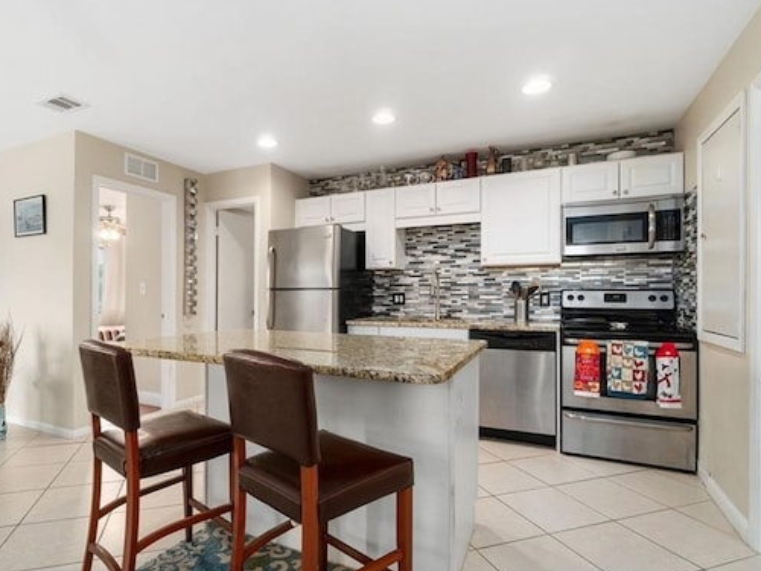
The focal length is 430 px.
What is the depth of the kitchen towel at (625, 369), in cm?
283.2
